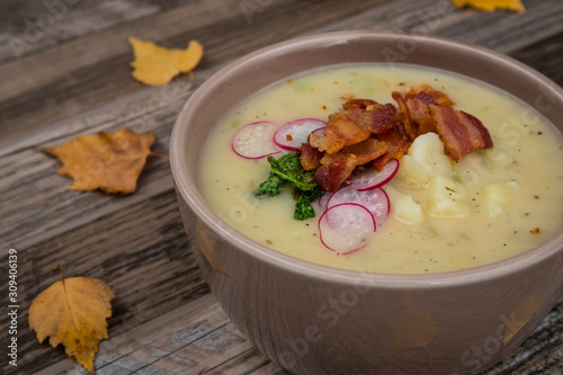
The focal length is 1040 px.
Depth to the potato chunk near (447, 198), please. Measure in cm. Return JSON.
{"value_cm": 38.3}

What's the as-the-crow-flies distance from the autumn leaf near (105, 160) to the chopped herb near (294, 178), in cm? Return JSON.
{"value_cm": 13.8}

How far does the camera sit from the chopped herb, in cm? Return JSON.
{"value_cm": 39.1}

